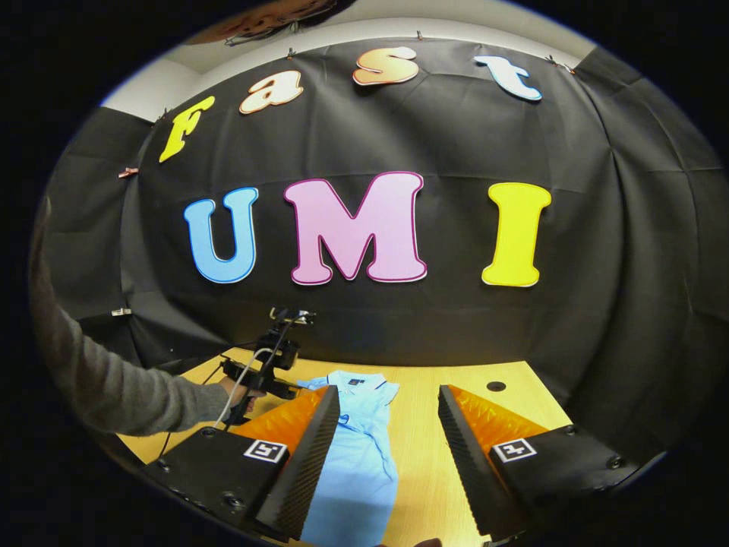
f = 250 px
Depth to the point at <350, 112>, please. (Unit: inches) 20.9 in
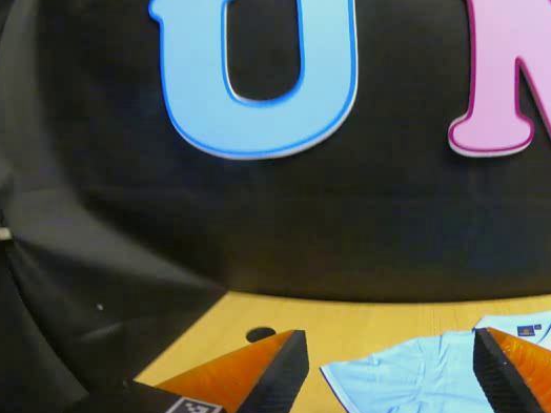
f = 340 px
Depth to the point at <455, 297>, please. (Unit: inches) 19.9 in
